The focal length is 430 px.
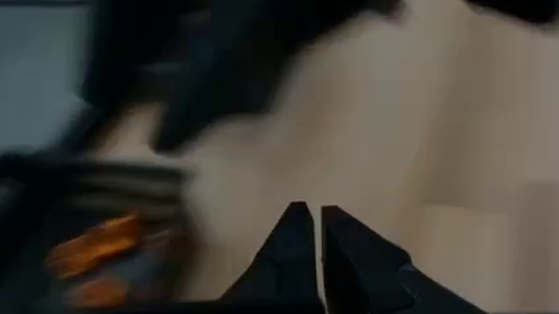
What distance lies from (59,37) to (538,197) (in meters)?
2.43

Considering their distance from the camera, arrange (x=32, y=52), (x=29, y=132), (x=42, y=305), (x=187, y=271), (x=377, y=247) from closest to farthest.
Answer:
(x=377, y=247)
(x=187, y=271)
(x=42, y=305)
(x=29, y=132)
(x=32, y=52)

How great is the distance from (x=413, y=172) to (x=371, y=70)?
0.09 metres

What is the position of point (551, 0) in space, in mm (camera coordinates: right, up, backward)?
(68, 39, -102)

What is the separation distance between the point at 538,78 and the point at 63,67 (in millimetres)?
2131

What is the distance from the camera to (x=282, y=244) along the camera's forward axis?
0.08 metres

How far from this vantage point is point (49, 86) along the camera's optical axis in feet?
6.39

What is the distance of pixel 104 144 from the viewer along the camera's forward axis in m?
0.34

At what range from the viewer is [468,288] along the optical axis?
0.20 m

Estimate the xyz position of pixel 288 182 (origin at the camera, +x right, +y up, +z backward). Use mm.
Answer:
(6, -16, -267)

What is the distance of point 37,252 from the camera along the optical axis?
0.29 meters

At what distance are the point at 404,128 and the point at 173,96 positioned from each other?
185mm

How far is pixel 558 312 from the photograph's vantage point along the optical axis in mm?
183

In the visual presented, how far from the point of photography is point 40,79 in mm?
2012

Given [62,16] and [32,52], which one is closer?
[32,52]

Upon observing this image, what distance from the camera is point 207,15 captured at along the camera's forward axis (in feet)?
0.35

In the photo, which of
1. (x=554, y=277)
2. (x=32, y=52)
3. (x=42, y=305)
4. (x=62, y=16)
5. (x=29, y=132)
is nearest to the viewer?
(x=554, y=277)

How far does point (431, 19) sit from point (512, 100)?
0.10 meters

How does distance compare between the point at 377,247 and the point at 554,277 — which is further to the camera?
the point at 554,277

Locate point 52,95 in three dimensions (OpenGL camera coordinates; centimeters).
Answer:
(-99.1, 26.8, -189.7)

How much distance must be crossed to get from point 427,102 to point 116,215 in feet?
0.71

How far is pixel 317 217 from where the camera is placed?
0.769 feet

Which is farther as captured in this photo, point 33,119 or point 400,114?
point 33,119
